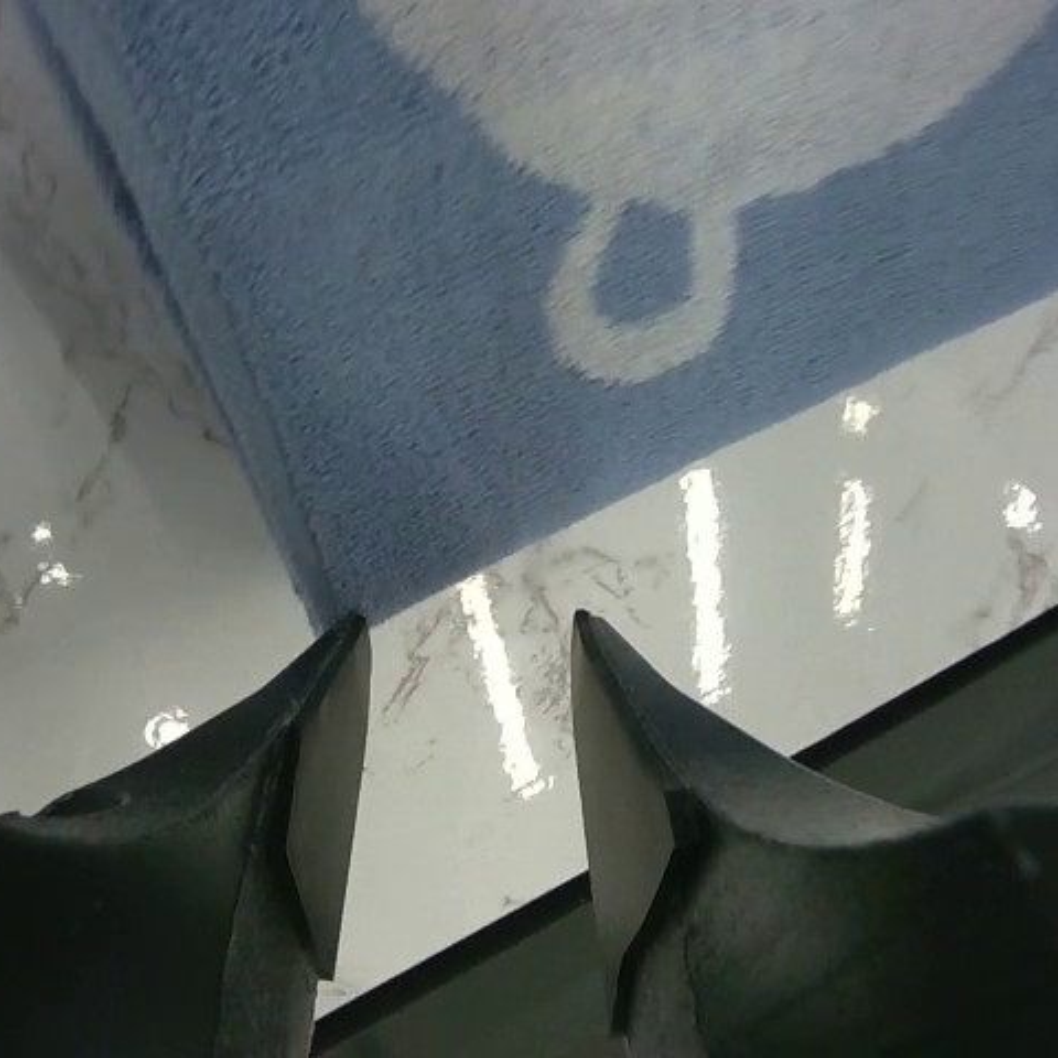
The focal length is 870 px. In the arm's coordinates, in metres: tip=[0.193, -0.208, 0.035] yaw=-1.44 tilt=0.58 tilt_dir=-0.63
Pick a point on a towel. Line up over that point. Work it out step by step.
Towel: at (494, 258)
Spot straight below the gripper: (443, 611)
Offset right in the image ≈ 0.010 m
Offset up in the image ≈ 0.062 m
Image right, in the arm's axes = (cos(yaw), sin(yaw)) = (cos(-1.44), sin(-1.44)) = (0.130, -0.991)
Image up, in the arm's axes = (-sin(yaw), cos(yaw)) = (0.991, 0.130)
Move = offset right × image right + offset up × image up = 0.010 × (0.130, -0.991) + 0.062 × (0.991, 0.130) = (0.063, -0.002) m
Goal = tip + move = (0.193, -0.208) + (0.063, -0.002) = (0.256, -0.210) m
Distance to move = √(0.063² + (-0.002)²) = 0.063 m
Lined up before the move (within 0.02 m)? 0.063 ≥ 0.02, so no
